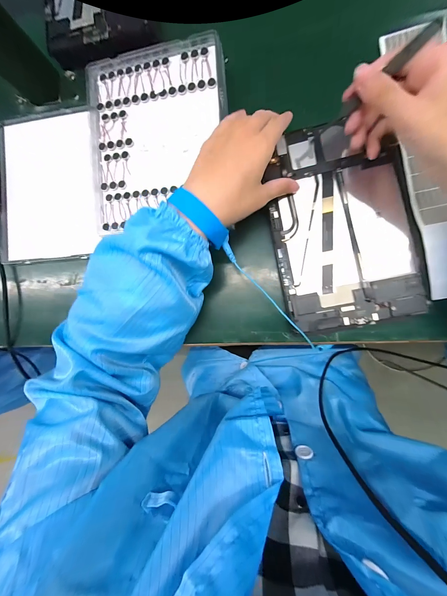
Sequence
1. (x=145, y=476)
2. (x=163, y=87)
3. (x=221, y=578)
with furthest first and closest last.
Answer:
(x=163, y=87)
(x=145, y=476)
(x=221, y=578)

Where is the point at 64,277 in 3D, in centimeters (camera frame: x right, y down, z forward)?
(-22.6, -2.9, 32.9)

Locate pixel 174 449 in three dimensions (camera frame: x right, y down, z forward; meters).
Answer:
(-0.051, 0.157, 0.240)

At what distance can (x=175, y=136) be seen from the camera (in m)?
0.272

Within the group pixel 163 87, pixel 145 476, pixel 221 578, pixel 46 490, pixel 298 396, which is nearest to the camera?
pixel 221 578

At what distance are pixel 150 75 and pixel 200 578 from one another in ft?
1.497

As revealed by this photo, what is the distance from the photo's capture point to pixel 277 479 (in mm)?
187

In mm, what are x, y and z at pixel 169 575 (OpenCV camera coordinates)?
(-31, 162, 135)

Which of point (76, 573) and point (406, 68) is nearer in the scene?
point (76, 573)

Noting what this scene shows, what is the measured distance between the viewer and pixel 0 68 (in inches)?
11.09

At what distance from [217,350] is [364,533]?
0.327m

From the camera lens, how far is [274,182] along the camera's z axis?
245 mm

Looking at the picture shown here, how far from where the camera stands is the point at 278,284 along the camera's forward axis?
28.8 centimetres

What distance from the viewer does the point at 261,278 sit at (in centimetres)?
29.1

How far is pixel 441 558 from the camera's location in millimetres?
148

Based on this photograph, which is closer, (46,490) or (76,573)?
(76,573)

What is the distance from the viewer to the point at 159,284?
222 mm

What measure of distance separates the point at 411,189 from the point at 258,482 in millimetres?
347

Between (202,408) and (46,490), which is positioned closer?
(46,490)

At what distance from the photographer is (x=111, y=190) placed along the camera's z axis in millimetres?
286

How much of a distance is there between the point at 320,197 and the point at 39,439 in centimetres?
37.0

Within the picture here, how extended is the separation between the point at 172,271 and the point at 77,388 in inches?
5.94

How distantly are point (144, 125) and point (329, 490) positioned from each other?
1.466 ft
